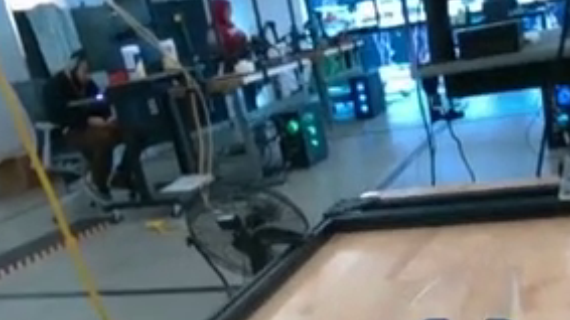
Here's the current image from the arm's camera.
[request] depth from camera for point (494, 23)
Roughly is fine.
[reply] 4 feet
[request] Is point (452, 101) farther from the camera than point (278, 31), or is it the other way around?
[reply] point (278, 31)
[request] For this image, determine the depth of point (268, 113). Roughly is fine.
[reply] 17 feet
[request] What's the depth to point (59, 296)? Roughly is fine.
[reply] 11 feet
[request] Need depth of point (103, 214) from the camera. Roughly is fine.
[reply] 17 feet
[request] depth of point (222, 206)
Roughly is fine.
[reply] 10 feet
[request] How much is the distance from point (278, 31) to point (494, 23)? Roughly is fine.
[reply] 14 feet
